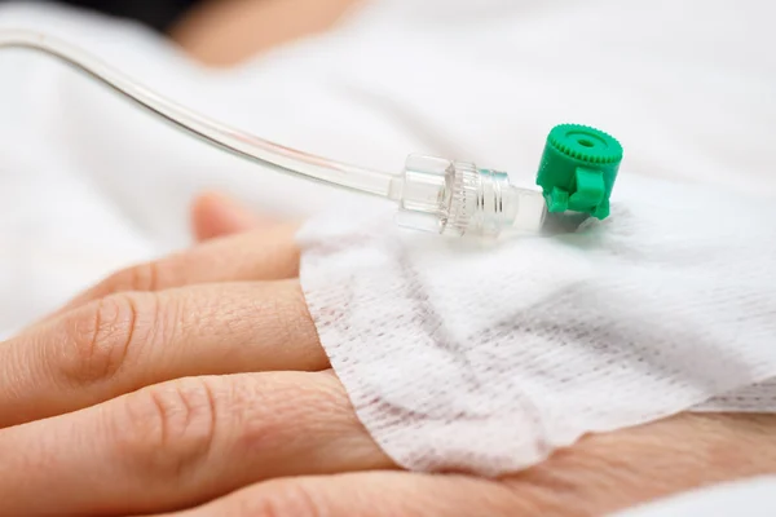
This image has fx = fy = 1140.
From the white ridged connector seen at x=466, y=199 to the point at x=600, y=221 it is 1 inch.
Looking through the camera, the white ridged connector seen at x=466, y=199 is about 8 inches away.
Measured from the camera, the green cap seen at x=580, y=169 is 7 inches away.
